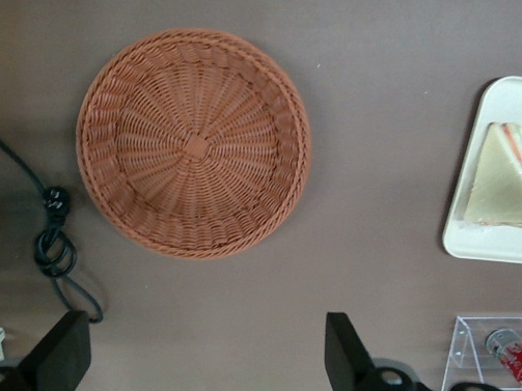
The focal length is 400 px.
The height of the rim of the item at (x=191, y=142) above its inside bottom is 44 mm.
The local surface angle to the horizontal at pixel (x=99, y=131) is 59°.
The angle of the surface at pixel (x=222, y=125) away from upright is 87°.
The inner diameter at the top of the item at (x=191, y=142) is 275 mm.
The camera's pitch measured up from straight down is 19°.
